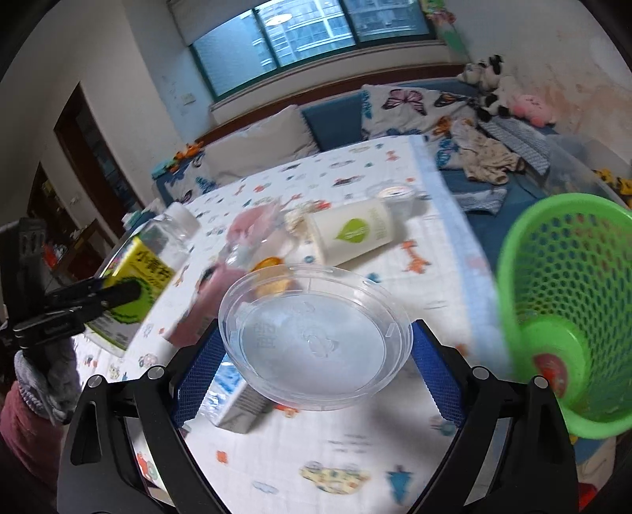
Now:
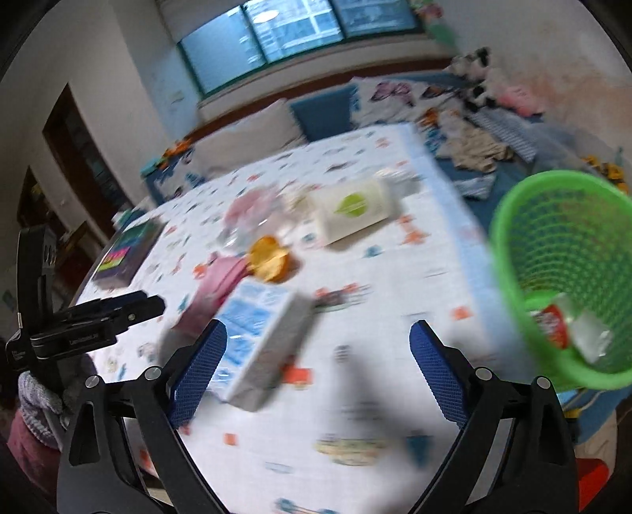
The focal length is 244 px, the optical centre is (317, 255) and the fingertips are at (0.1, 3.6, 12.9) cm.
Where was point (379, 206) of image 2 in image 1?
[382, 230]
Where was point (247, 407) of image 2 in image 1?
[237, 430]
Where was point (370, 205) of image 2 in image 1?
[371, 230]
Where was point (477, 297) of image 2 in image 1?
[478, 334]
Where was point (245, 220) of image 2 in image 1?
[246, 238]
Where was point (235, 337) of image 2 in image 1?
[228, 364]
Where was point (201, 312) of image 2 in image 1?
[199, 328]
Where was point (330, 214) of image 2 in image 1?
[328, 241]
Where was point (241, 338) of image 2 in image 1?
[234, 365]
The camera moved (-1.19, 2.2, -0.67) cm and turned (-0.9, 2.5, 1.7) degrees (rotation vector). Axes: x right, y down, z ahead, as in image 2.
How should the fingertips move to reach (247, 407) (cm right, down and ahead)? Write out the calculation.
Match in image 1: (237, 430)
Lens distortion: too large to triangulate
Estimated depth ~ 16.0 cm
Right of the camera ~ -5.6 cm
Down from the camera ~ 12.1 cm
Offset = (right, down, depth) - fingertips = (-5.6, 12.1, 16.0) - (0.1, 3.6, 12.9) = (-5.7, 8.5, 3.1) cm
Would closing now pinch that exact spot? no
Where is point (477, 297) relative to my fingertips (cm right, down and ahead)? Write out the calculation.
Match in image 1: (478, 334)
Lens distortion: too large to triangulate
Estimated depth ~ 17.3 cm
Right of the camera ~ 13.6 cm
Down from the camera ~ 3.6 cm
Offset = (right, down, depth) - fingertips = (13.6, 3.6, 17.3) - (0.1, 3.6, 12.9) = (13.5, 0.0, 4.4) cm
Would closing now pinch that exact spot? no
